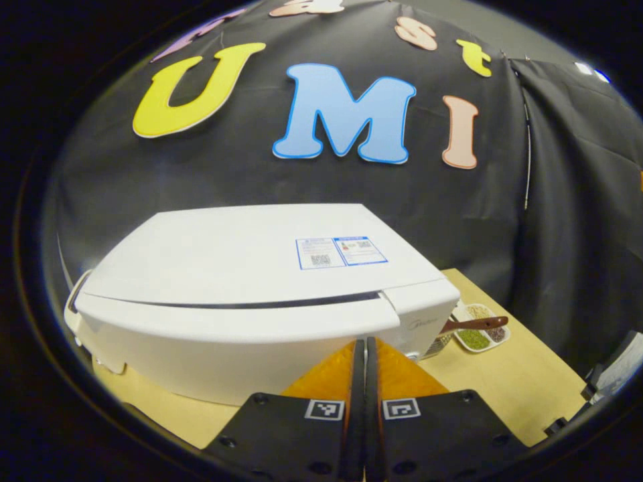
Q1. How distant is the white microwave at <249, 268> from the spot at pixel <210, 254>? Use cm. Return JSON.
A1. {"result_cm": 5.8}

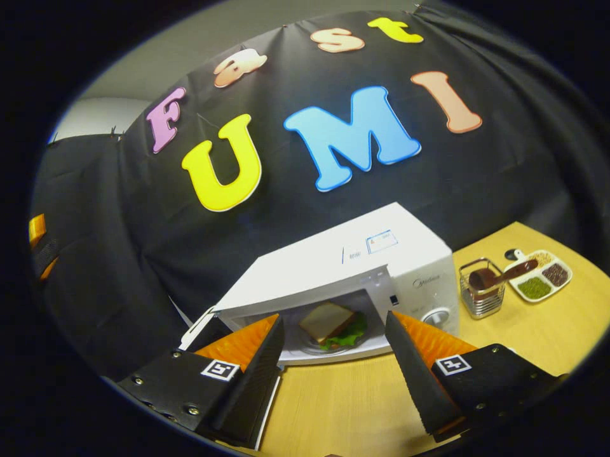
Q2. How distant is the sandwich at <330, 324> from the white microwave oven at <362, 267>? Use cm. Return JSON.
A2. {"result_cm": 22.5}

